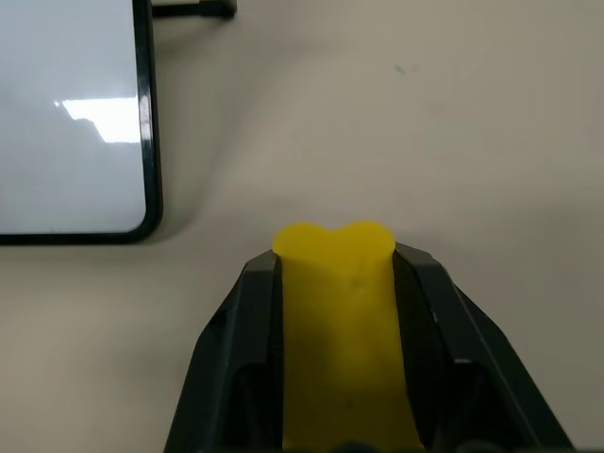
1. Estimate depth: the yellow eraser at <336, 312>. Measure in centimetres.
Approximately 8.6 centimetres.
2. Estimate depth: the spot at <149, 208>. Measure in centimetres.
Approximately 11.9 centimetres.
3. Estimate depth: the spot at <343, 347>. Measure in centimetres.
Approximately 8.4 centimetres.
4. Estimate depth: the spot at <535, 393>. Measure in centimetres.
Approximately 5.9 centimetres.
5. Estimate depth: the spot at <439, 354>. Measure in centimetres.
Approximately 6.3 centimetres.
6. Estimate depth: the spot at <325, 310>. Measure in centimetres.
Approximately 8.7 centimetres.
